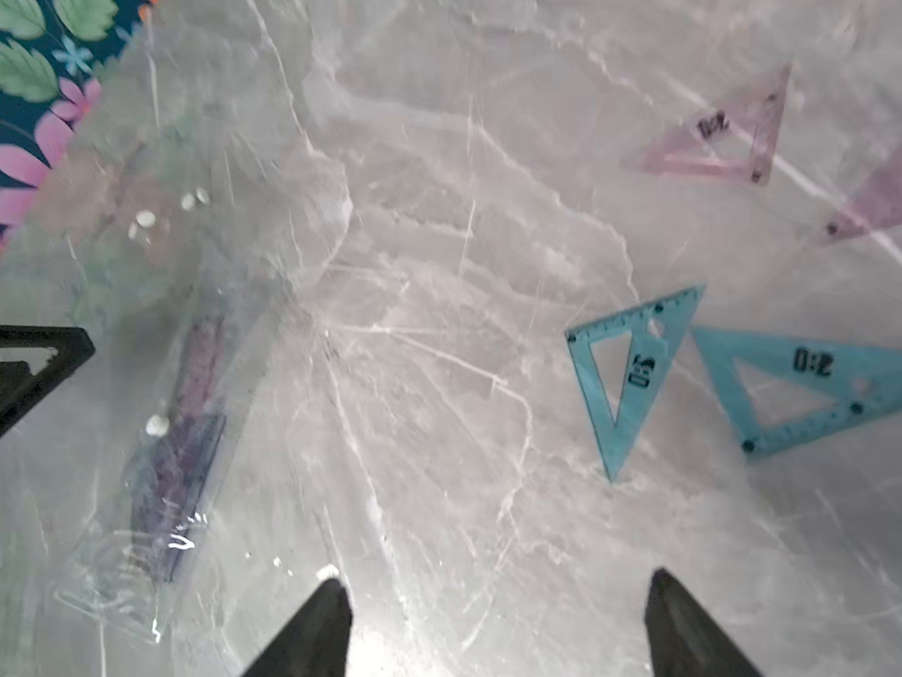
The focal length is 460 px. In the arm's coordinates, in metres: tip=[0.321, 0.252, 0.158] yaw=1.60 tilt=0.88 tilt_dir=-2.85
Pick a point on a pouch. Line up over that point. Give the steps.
Pouch: pixel (177, 453)
Where the gripper would land: (576, 565)
Gap right in the image ≈ -0.269 m
Gap up in the image ≈ 0.059 m
Image right, in the arm's axes = (cos(yaw), sin(yaw)) = (cos(1.60), sin(1.60)) = (-0.029, 1.000)
Image up, in the arm's axes = (-sin(yaw), cos(yaw)) = (-1.000, -0.029)
Move = gap right × image right + gap up × image up = -0.269 × (-0.029, 1.000) + 0.059 × (-1.000, -0.029) = (-0.051, -0.271) m
Target = tip + move = (0.321, 0.252) + (-0.051, -0.271) = (0.270, -0.019) m
Length of the move = √((-0.051)² + (-0.271)²) = 0.276 m
Lined up before moving (within 0.02 m)? 0.276 ≥ 0.02, so no
